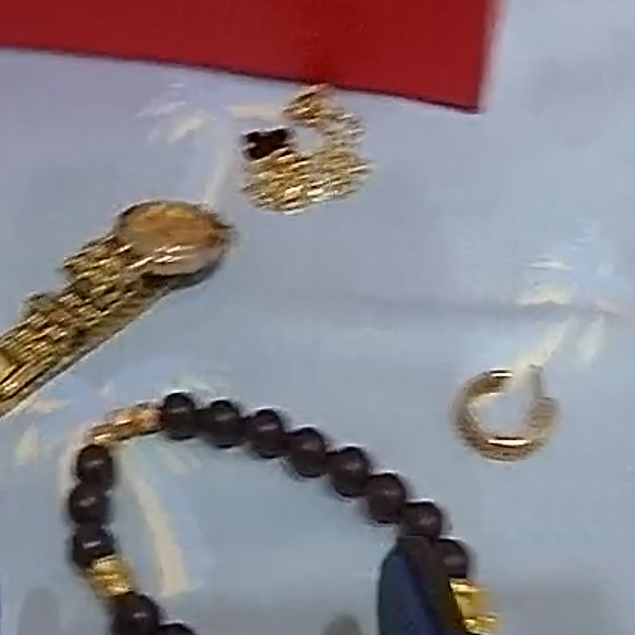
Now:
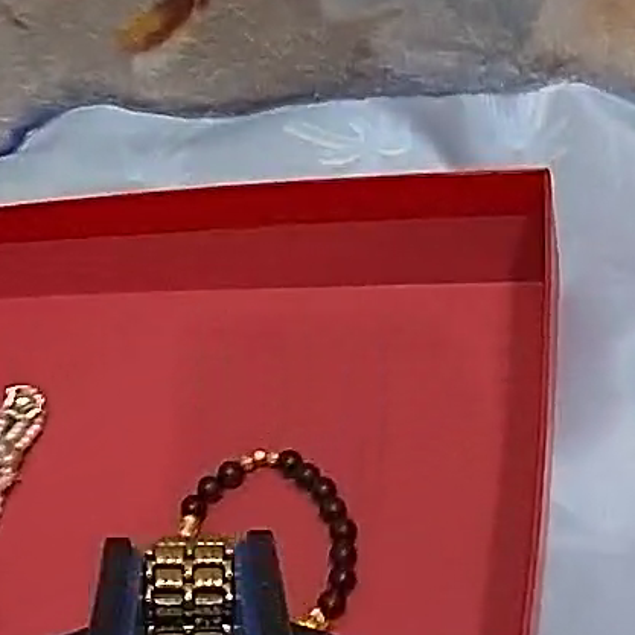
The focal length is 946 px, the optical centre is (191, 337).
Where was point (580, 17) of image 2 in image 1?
out of view
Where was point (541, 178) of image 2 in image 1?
out of view
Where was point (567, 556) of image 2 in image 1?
out of view
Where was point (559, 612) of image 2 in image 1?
out of view
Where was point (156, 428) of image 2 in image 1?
out of view
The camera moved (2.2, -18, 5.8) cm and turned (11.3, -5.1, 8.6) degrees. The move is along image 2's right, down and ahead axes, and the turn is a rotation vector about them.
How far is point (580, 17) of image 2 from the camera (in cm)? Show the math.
Match in image 1: out of view, so can't triangulate
Depth ≈ 31.1 cm
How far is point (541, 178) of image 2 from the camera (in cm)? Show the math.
Match in image 1: out of view, so can't triangulate
Depth ≈ 28.1 cm
